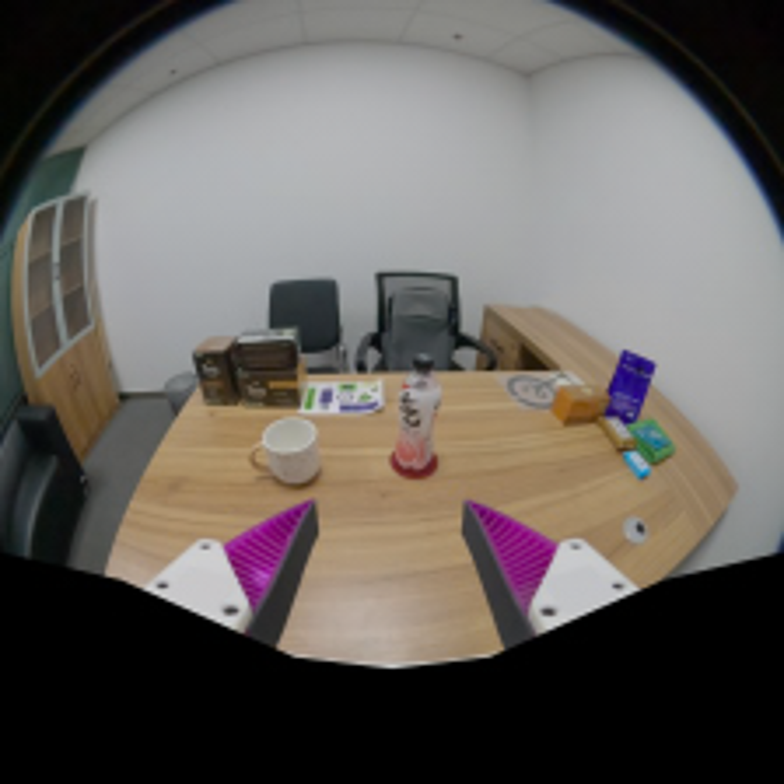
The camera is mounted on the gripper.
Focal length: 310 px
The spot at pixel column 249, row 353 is 142 mm above the work surface.
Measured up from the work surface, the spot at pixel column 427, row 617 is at 0 mm.
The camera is 407 mm above the work surface.
